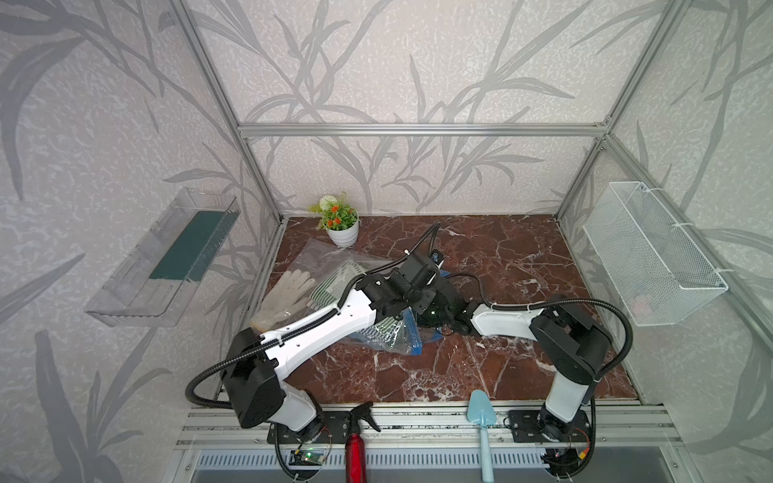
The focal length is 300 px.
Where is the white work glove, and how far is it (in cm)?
(292, 285), 101.6 cm
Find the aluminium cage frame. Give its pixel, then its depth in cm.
(198, 430), 76.3 cm
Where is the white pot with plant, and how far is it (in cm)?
(340, 220), 100.6 cm
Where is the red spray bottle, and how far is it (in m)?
(355, 450), 0.695 m
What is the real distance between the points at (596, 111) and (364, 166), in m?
0.782
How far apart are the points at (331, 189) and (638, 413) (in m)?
1.190
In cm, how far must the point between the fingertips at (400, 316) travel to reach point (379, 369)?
15.7
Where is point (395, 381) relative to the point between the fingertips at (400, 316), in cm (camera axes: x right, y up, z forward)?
-1.2, -16.6, -6.2
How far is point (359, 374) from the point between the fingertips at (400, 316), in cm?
19.6
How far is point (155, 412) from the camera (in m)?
0.679
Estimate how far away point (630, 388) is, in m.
0.817
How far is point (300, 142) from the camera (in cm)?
101.2
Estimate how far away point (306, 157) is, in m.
1.064
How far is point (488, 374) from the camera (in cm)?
83.9
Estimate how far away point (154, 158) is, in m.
0.674
